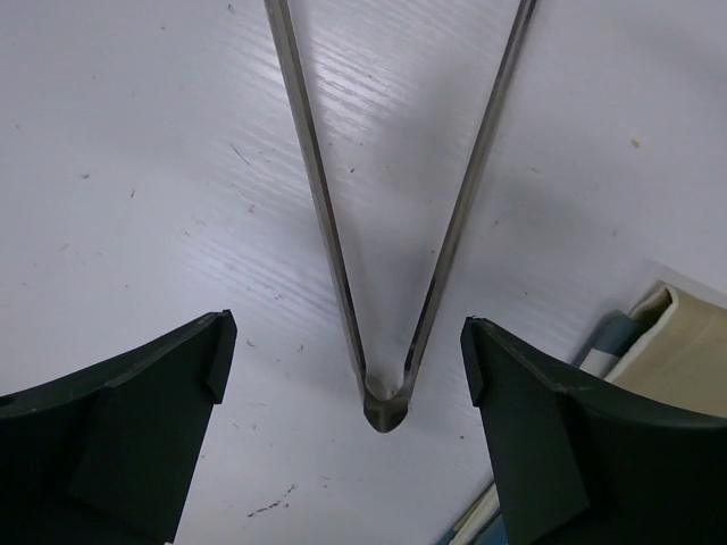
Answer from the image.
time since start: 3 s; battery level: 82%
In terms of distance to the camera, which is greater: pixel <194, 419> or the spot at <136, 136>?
the spot at <136, 136>
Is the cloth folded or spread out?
The cloth is folded.
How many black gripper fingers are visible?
Two
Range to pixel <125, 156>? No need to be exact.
around 0.20 metres
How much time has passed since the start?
3 seconds have passed since the start.
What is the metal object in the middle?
Tongs
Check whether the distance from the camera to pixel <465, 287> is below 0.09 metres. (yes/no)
no
